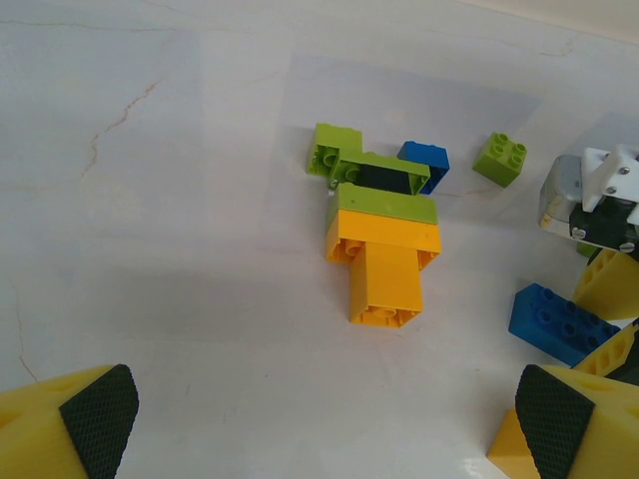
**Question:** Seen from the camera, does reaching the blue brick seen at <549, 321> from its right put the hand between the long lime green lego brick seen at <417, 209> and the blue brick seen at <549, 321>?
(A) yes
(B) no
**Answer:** B

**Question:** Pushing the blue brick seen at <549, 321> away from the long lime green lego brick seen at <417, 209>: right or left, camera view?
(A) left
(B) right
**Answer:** B

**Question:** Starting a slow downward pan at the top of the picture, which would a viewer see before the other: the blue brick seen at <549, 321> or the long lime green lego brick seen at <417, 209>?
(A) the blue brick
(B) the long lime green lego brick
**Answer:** B

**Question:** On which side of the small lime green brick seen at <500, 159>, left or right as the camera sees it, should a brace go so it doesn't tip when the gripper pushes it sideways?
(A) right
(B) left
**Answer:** A

